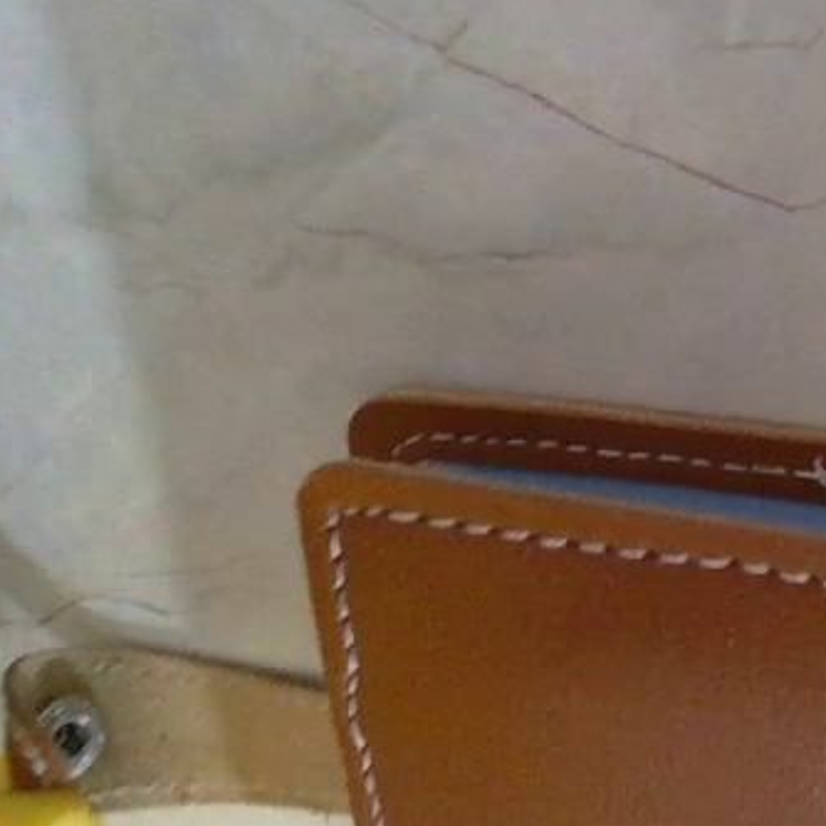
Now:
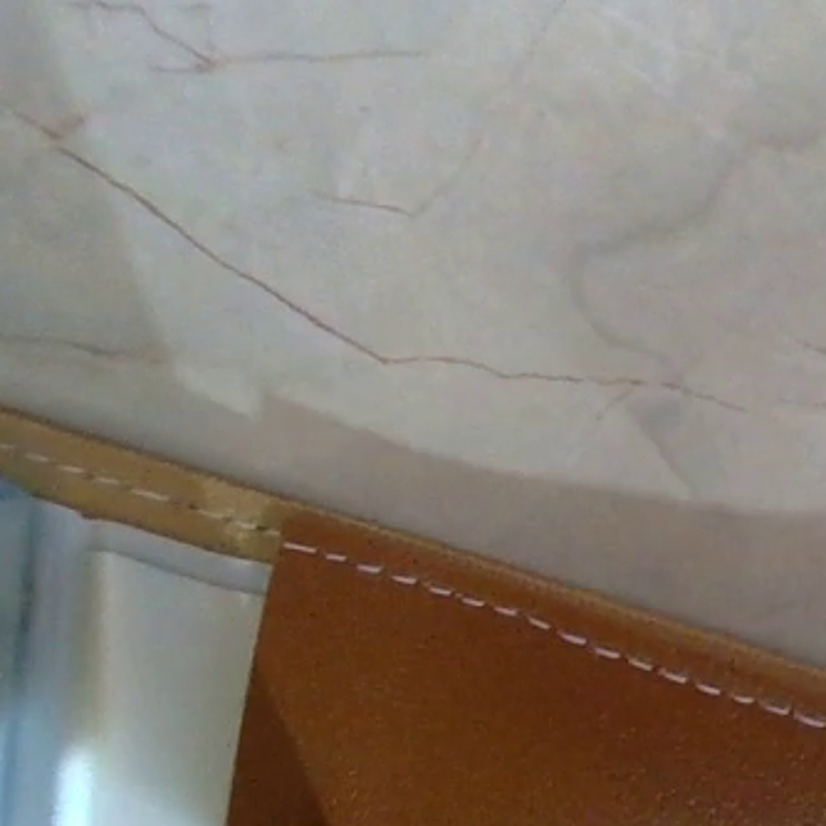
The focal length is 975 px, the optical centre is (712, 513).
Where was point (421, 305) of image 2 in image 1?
[825, 143]
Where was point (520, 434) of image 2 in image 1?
out of view
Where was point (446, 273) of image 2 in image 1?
out of view
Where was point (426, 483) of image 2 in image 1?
out of view
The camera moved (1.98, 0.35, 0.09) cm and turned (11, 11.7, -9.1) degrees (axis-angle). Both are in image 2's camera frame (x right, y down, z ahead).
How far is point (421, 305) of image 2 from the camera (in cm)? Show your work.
Match in image 1: (825, 143)
Lens distortion: small
With the camera's turn undone = (825, 143) rotated by (-11, -11.7, 9.1) degrees = (664, 352)
Shift in x = 664 - 421 = 243 px
Pixels from centre = 664 - 712 = -48 px
Depth = (focal length * move right - pixels from centre * move ahead) / shift = (975 * 1.98 - (-48) * 0.09) / 243 = (1930.5 - (-4.32)) / 243 = 1934.82 / 243 = 8.0 cm
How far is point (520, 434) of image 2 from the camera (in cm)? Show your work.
Match in image 1: out of view, so can't triangulate
Depth by eye: about 8.2 cm
